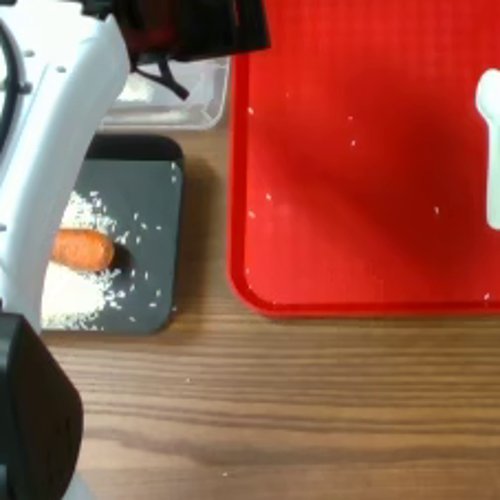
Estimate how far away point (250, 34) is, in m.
0.738
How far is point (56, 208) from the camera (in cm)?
50.1
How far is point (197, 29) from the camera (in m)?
0.719
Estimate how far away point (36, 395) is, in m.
0.452
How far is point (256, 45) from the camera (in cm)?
73.9
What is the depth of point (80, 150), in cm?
52.5
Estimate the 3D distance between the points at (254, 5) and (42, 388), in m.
0.368
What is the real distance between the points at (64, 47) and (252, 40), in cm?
24.3
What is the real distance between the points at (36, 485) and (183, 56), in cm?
35.4
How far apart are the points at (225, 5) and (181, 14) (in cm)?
5.3
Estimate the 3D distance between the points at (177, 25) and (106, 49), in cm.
15.0
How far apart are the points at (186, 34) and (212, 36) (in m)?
0.024
